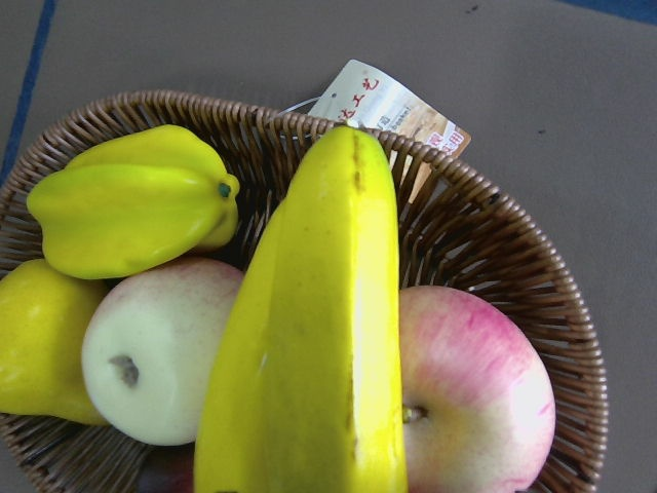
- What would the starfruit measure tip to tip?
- roughly 9.1 cm
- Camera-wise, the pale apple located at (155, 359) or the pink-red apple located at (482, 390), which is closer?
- the pink-red apple
